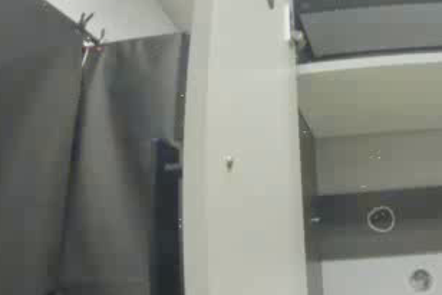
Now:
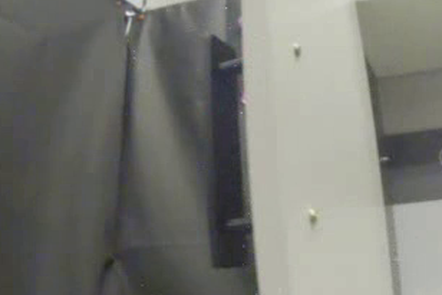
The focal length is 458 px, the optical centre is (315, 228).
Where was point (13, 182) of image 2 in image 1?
out of view
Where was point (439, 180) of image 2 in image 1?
[366, 240]
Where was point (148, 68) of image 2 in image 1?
[100, 103]
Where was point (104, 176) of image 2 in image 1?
[50, 208]
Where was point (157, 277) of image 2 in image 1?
out of view
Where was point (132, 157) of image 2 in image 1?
[79, 191]
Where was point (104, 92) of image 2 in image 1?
[56, 124]
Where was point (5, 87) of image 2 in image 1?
out of view
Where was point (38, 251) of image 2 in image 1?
out of view
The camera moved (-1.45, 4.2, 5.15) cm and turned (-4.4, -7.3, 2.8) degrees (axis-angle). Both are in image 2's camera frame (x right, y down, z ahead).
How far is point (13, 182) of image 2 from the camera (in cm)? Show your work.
Match in image 1: out of view, so can't triangulate
Estimated depth ≈ 91.6 cm
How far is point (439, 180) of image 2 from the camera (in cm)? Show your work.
Match in image 1: (366, 240)
Lens distortion: too large to triangulate
Estimated depth ≈ 70.1 cm
